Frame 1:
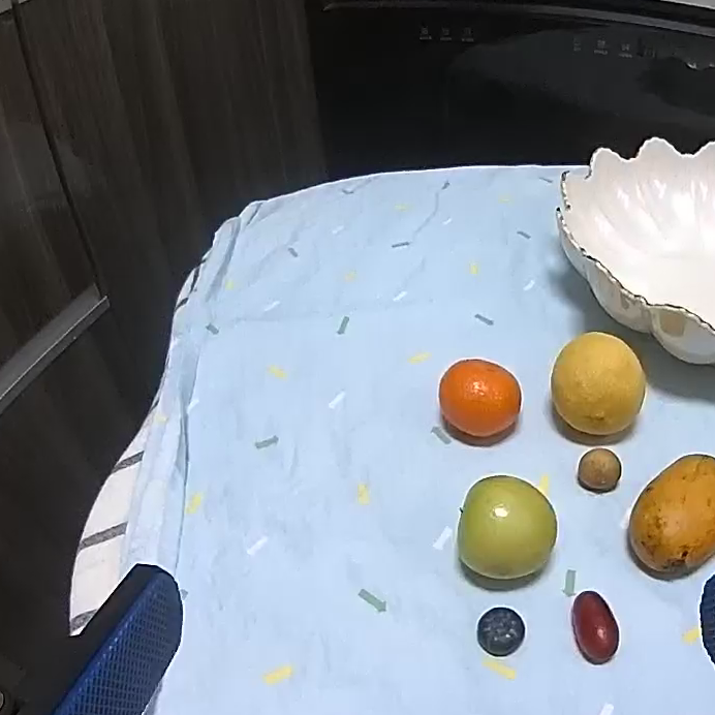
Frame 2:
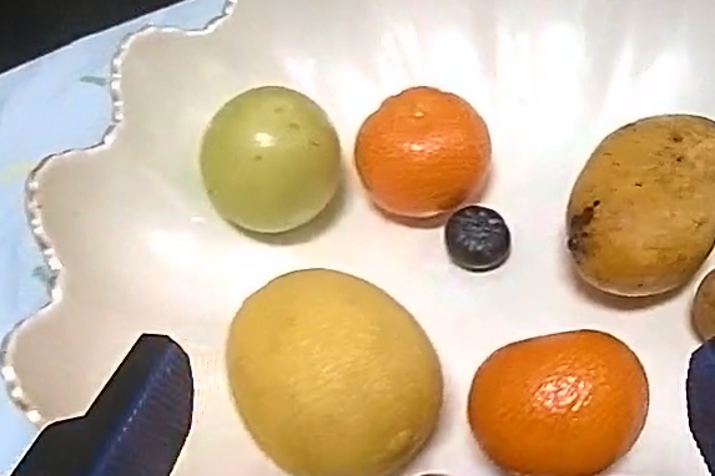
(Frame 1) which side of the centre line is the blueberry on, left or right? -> right
